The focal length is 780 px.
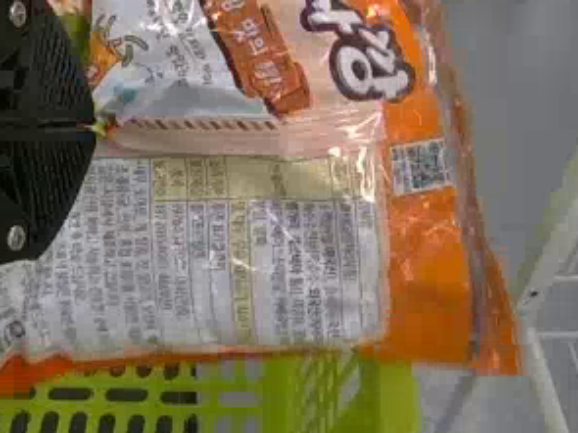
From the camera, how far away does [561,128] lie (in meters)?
1.625

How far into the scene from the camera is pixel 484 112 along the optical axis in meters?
1.638

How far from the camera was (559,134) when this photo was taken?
161.4cm

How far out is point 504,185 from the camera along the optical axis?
4.898 feet

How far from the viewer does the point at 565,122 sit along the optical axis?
164.2 cm

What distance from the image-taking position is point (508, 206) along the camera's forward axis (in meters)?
1.457
